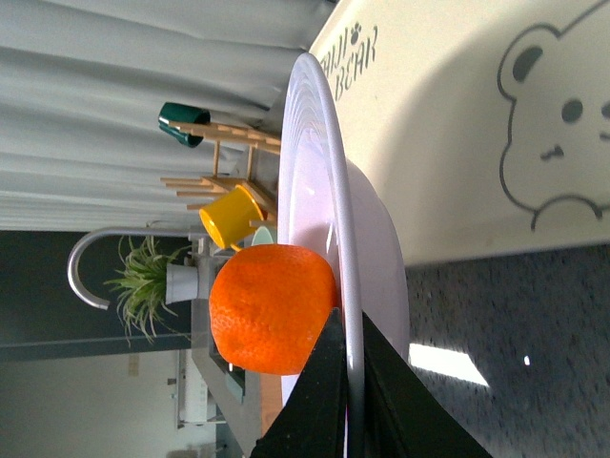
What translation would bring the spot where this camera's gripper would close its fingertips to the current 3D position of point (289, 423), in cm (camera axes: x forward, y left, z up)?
(-3.8, 1.1, -0.9)

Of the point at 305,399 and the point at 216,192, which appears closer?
the point at 305,399

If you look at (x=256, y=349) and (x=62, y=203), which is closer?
(x=256, y=349)

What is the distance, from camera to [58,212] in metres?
1.34

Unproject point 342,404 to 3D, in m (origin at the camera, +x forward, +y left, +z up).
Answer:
(0.070, -0.007, -0.032)

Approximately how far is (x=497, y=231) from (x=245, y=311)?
13.4 centimetres

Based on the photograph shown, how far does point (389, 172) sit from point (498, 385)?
162 millimetres

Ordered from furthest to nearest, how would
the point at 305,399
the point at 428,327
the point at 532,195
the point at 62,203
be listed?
the point at 62,203
the point at 428,327
the point at 532,195
the point at 305,399

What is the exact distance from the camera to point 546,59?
171 millimetres

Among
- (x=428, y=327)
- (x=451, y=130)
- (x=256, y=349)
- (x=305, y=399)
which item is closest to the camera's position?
(x=305, y=399)

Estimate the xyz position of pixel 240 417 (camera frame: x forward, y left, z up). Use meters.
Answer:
(0.792, 0.136, -0.385)

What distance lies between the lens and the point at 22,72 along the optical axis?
1.783 ft

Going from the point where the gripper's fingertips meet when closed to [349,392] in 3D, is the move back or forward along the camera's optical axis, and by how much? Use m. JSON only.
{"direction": "back", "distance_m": 0.021}

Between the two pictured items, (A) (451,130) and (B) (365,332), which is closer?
(B) (365,332)

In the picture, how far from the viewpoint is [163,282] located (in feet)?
4.91

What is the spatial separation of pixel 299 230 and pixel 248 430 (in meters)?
0.62

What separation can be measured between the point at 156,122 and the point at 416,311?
2.110ft

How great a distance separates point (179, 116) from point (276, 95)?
0.17m

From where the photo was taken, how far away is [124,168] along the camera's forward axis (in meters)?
0.89

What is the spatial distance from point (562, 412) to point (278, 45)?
0.45m

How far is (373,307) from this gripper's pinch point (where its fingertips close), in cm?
2.0

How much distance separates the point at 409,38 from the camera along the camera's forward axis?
0.884ft

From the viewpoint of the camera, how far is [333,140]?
0.09 metres

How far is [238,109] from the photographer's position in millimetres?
652

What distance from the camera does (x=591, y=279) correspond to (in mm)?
153

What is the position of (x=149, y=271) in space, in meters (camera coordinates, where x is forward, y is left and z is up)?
(1.468, 0.606, -0.147)

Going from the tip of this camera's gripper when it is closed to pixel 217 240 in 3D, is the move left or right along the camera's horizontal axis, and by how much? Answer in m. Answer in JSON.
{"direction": "left", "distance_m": 0.129}
